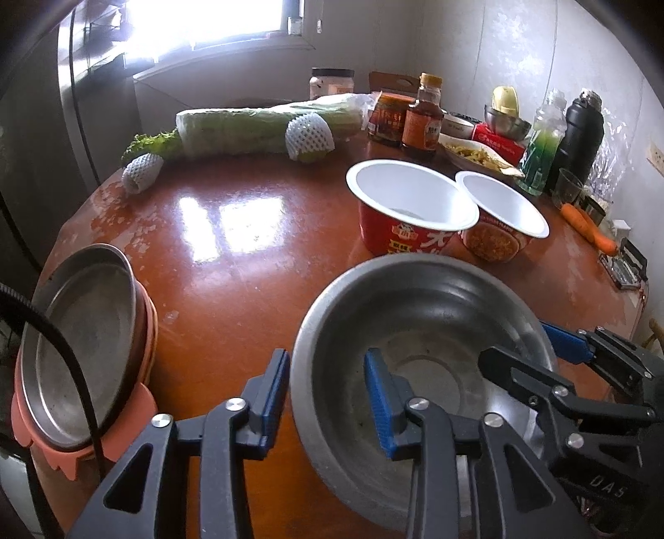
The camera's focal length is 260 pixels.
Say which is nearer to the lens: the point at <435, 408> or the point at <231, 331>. The point at <435, 408>
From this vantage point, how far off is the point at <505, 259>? Roughly 0.203 m
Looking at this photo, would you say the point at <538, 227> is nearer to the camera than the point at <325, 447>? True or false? False
